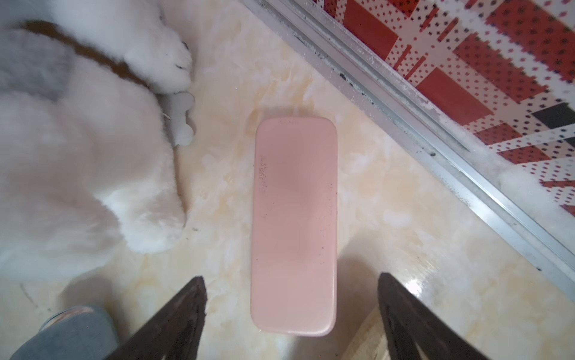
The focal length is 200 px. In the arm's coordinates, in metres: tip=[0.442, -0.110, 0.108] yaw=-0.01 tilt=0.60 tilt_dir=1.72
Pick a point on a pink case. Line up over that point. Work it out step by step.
Pink case: at (294, 217)
Where the gripper would land: (298, 256)
Offset right in the image ≈ -0.003 m
Offset up in the image ≈ 0.029 m
Image right, in the arm's axes = (cos(yaw), sin(yaw)) = (cos(-0.01), sin(-0.01)) = (1.000, -0.010)
Image up, in the arm's axes = (-sin(yaw), cos(yaw)) = (0.010, 1.000)
Move = offset right × image right + offset up × image up = -0.003 × (1.000, -0.010) + 0.029 × (0.010, 1.000) = (-0.003, 0.029) m
New position = tip + move = (0.442, -0.110) + (-0.003, 0.029) = (0.439, -0.081) m
Length of the move = √((-0.003)² + 0.029²) = 0.029 m
Lined up before moving (within 0.02 m)? 0.029 ≥ 0.02, so no
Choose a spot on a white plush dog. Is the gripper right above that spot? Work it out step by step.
White plush dog: at (78, 171)
Where the gripper would land: (298, 256)
Offset right in the image ≈ -0.118 m
Offset up in the image ≈ 0.054 m
Image right, in the arm's axes = (cos(yaw), sin(yaw)) = (cos(-0.01), sin(-0.01)) = (1.000, -0.010)
Image up, in the arm's axes = (-sin(yaw), cos(yaw)) = (0.010, 1.000)
Move = offset right × image right + offset up × image up = -0.118 × (1.000, -0.010) + 0.054 × (0.010, 1.000) = (-0.117, 0.055) m
New position = tip + move = (0.442, -0.110) + (-0.117, 0.055) = (0.325, -0.055) m
Length of the move = √((-0.117)² + 0.055²) = 0.129 m
Lined up (within 0.02 m)? 0.129 ≥ 0.02, so no
